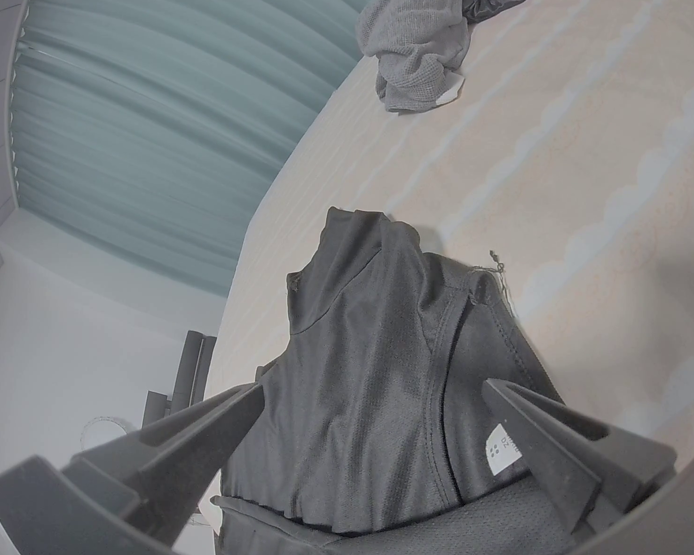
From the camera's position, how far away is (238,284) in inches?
34.96

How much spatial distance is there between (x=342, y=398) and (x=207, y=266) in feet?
7.674

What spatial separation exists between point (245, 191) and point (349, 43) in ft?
3.670

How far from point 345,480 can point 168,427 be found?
0.140 meters

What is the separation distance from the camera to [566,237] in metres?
0.093

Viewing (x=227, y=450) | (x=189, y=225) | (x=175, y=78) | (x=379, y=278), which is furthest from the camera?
(x=189, y=225)

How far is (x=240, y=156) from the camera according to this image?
137.0 centimetres

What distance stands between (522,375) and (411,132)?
0.260 m

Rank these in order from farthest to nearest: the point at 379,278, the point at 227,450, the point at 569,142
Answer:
1. the point at 379,278
2. the point at 569,142
3. the point at 227,450

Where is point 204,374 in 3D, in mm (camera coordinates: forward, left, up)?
(1927, 1270, -863)

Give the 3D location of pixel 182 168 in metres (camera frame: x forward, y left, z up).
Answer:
(1.375, 1.120, 0.708)

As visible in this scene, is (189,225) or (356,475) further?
(189,225)

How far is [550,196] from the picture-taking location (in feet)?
0.341

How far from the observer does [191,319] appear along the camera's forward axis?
2.148 m

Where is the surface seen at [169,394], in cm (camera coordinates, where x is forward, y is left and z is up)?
(174.8, 154.3, -101.3)

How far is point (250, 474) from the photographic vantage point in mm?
283

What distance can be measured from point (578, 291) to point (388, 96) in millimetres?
303

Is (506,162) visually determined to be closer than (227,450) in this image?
No

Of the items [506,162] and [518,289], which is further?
[506,162]

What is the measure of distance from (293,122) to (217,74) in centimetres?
51.7

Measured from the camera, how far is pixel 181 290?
219.1 cm

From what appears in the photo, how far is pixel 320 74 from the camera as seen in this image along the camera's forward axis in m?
1.055

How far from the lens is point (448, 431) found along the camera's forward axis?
110mm
